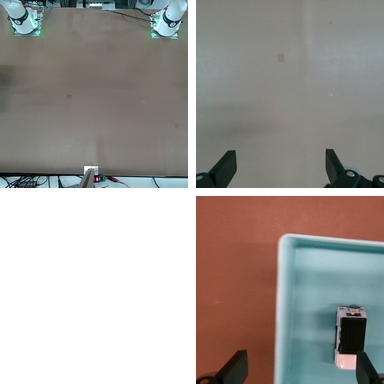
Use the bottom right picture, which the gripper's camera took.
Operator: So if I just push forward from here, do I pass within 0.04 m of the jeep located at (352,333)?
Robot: no
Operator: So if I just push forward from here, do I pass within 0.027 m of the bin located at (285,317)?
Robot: no
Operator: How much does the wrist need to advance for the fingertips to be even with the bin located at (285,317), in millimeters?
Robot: 139 mm
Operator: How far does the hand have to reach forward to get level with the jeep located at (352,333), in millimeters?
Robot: 147 mm
